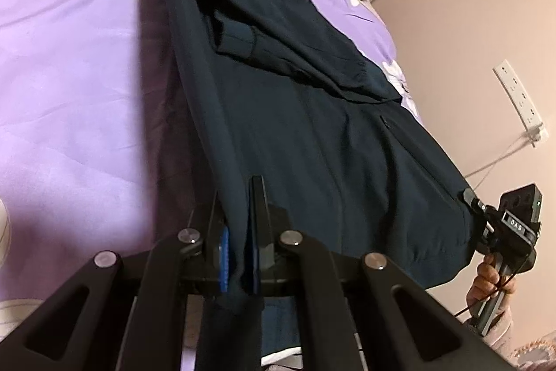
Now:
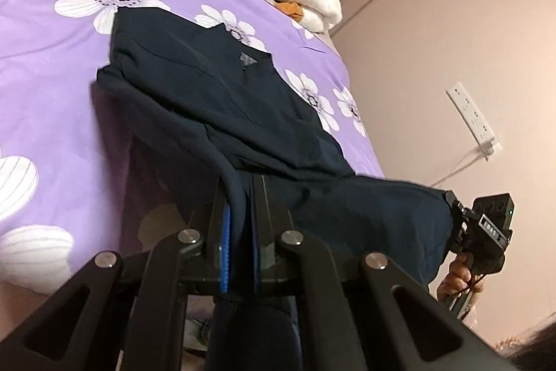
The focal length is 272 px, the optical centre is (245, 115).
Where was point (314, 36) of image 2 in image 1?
[360, 3]
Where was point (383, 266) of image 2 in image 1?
on the gripper
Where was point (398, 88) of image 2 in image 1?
[442, 62]
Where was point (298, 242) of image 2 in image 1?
on the gripper
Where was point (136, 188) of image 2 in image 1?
[170, 225]
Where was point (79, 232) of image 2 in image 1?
hidden
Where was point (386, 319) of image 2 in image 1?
on the gripper
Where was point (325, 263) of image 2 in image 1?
on the gripper
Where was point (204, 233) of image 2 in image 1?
on the gripper
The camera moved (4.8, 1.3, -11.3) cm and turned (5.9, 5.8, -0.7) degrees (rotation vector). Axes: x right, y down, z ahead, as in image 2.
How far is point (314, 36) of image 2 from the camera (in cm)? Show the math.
Same point in image 1: (360, 3)
Lens distortion: too large to triangulate
Depth by eye ≈ 105.7 cm
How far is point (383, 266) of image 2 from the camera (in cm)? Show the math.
Same point in image 1: it moves with the camera, so can't triangulate
Depth by eye ≈ 6.1 cm
